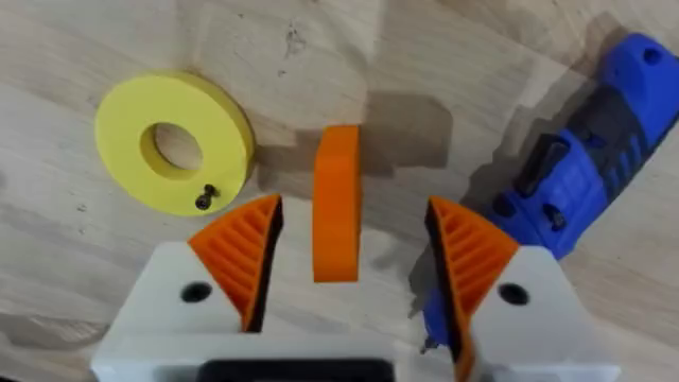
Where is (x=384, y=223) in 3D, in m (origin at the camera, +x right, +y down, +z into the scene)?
(0.027, 0.026, 0.262)

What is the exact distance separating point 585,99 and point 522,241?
8.5cm

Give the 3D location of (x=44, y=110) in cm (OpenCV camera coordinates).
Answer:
(-18.2, -4.5, 23.5)

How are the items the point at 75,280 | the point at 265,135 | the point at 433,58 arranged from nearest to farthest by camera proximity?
the point at 433,58
the point at 265,135
the point at 75,280

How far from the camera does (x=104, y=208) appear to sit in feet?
0.88

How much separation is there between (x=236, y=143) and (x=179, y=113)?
34 millimetres

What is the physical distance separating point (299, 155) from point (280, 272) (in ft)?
0.32

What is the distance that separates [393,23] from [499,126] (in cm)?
8.4

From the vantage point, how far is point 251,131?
234mm

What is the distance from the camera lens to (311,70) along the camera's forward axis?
0.702ft

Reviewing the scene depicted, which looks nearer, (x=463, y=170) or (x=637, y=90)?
(x=637, y=90)

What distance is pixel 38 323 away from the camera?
0.34m

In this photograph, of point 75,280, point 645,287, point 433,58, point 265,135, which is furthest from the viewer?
point 75,280

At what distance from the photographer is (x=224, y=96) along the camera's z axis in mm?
220

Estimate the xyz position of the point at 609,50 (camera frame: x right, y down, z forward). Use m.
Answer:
(0.137, -0.070, 0.200)

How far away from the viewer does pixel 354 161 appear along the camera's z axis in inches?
7.24

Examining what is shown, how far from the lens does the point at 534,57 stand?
0.20 m

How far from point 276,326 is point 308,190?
0.441ft

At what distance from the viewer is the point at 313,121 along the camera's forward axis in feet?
0.75

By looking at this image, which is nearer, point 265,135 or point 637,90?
point 637,90

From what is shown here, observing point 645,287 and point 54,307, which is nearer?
point 645,287

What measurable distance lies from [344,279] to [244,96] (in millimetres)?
122

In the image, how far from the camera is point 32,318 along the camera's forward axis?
0.33 m
